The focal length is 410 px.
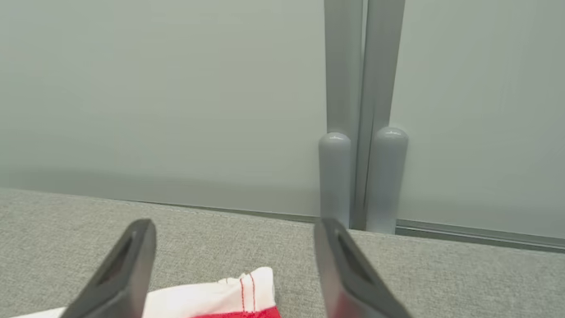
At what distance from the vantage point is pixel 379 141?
0.470m

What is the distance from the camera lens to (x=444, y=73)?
0.410m

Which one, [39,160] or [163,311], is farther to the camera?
[39,160]

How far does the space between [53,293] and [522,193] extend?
1.586 feet

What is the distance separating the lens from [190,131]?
19.81 inches

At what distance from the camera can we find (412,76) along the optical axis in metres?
0.417

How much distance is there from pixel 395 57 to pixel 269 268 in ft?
0.884

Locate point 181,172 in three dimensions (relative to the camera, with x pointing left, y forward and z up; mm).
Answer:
(140, 558, -19)

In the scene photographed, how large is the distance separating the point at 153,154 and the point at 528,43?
42.1 centimetres

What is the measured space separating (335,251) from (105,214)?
22.9 cm

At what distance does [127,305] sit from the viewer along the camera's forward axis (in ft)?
0.254

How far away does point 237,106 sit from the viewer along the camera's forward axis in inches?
18.35

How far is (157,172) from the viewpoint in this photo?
564 millimetres

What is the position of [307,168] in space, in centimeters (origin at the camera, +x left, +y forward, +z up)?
(-3.0, 51.0, -1.3)

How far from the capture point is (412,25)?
0.385 m

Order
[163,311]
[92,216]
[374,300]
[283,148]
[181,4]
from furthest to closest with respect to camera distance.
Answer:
[283,148]
[181,4]
[92,216]
[163,311]
[374,300]

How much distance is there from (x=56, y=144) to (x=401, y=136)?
1.548 feet

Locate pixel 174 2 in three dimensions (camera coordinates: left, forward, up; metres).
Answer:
(0.105, 0.396, 0.152)

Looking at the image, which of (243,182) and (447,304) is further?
(243,182)

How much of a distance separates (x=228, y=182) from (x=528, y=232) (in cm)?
37.1

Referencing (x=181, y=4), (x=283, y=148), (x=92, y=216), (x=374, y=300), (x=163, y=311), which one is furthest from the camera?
(x=283, y=148)

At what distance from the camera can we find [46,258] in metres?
0.226

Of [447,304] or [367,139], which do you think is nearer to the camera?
[447,304]
